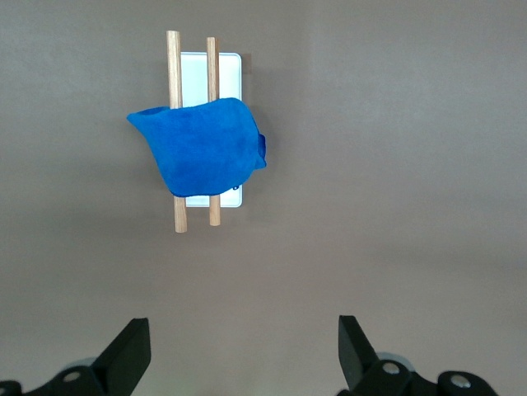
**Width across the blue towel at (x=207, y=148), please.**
11.1 cm.

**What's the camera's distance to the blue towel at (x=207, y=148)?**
39.3 cm.

